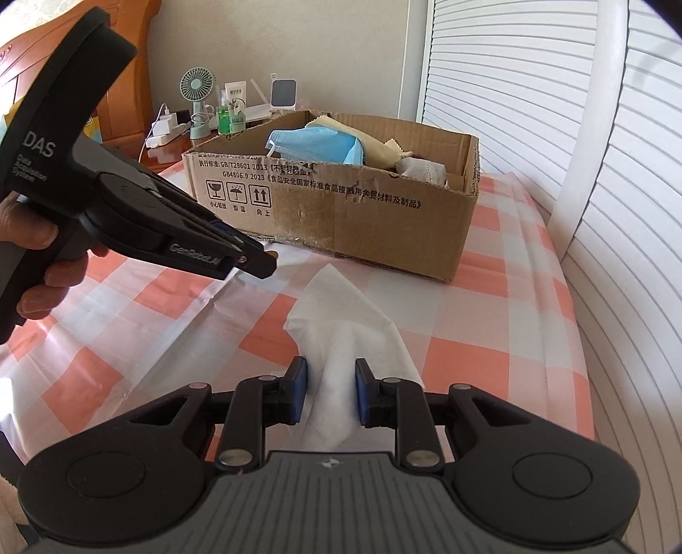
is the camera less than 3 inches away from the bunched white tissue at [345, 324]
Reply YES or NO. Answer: NO
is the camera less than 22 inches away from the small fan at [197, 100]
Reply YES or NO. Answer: NO
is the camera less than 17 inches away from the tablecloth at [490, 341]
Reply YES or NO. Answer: YES
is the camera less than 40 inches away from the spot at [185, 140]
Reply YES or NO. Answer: YES
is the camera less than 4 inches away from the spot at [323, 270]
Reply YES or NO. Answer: NO
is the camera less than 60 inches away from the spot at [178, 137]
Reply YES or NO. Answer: YES
